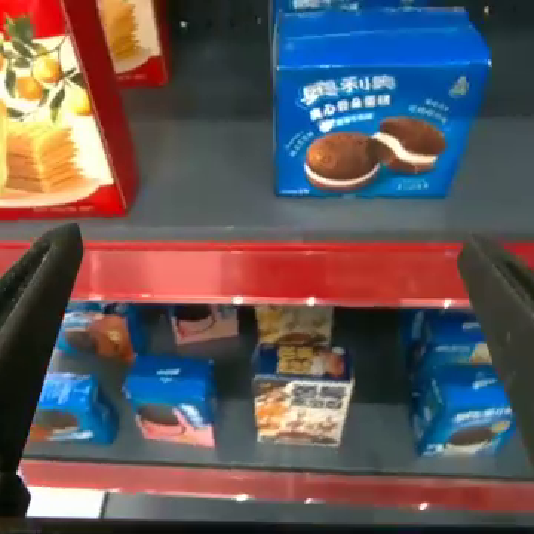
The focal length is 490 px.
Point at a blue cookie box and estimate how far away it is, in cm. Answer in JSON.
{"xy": [374, 64], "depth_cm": 25.8}
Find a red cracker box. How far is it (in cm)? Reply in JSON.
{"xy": [128, 36], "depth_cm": 40.7}
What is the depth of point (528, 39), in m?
0.450
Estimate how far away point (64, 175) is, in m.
0.297
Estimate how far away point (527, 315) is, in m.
0.098
